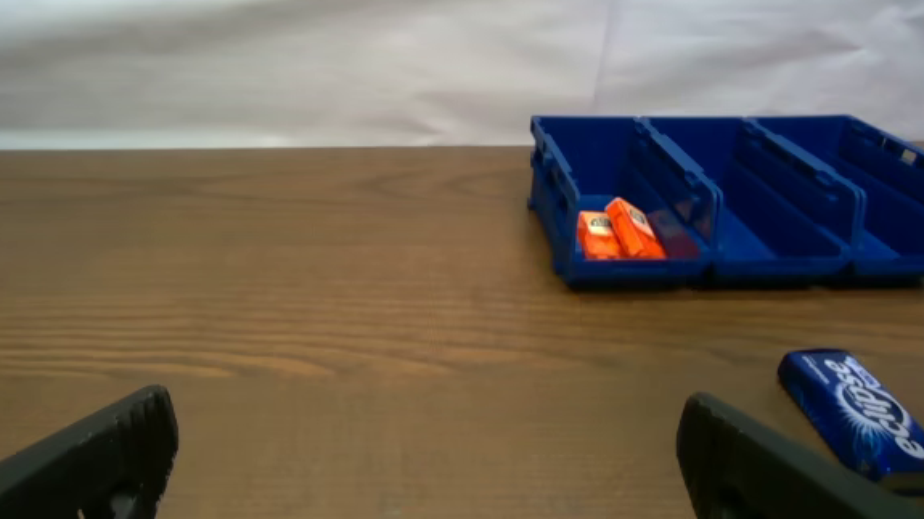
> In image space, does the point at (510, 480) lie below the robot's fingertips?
Yes.
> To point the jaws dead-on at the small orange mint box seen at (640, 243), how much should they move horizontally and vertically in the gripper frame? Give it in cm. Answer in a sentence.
To line the gripper up with the small orange mint box seen at (640, 243) in its own frame, it should move 14.9 cm to the right and 10.7 cm down.
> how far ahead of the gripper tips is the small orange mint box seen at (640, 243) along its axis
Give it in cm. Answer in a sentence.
Projected onto the approach axis, the distance from the fingertips to the small orange mint box seen at (640, 243) comes to 28.1 cm.
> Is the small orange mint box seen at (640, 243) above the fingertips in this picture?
Yes.
